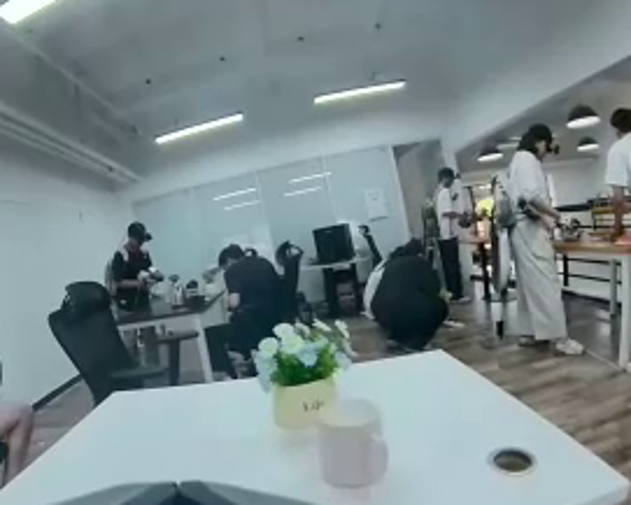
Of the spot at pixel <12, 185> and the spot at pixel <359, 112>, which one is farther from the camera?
the spot at pixel <359, 112>
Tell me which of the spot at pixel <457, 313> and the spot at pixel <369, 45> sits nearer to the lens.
the spot at pixel <457, 313>
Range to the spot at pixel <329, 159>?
5.84 m
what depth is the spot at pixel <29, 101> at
2.79 m
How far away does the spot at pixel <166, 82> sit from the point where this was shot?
4.59 m
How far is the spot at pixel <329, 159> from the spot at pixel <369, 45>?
1.81 m
